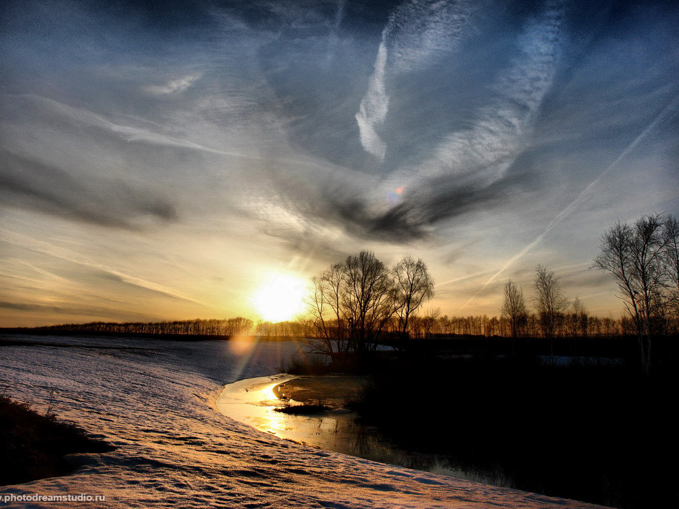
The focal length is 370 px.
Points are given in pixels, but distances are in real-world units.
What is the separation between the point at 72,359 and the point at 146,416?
14.6 meters

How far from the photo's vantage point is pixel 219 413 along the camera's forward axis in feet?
54.3

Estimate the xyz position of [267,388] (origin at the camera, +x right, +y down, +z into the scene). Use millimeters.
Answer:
(-5859, 10942, 30130)

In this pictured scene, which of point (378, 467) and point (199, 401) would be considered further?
point (199, 401)

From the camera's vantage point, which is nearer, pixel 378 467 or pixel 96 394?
pixel 378 467

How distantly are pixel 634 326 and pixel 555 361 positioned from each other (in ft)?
63.1

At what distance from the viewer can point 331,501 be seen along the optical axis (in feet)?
21.5

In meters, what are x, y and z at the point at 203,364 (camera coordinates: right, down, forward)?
(-14.27, 11.62, 38.95)

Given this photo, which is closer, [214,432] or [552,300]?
[214,432]

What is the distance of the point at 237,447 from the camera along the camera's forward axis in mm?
10074

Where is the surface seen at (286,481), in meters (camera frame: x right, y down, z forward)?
(-1.10, 4.67, 7.59)

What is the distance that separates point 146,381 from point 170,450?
1479 cm

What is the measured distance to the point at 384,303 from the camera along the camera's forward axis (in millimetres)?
51508

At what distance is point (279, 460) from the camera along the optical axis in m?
9.20

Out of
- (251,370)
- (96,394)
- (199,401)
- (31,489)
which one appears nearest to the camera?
(31,489)

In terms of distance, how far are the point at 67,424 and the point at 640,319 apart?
1541 inches

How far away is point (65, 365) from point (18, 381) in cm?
732

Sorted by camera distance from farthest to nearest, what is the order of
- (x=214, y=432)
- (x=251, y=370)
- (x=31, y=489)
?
(x=251, y=370) → (x=214, y=432) → (x=31, y=489)

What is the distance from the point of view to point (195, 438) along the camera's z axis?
1050 cm

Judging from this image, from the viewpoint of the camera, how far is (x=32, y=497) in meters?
5.16

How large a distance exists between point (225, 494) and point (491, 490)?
5916mm

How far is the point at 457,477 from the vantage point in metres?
10.4

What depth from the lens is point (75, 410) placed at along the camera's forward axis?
1123 cm
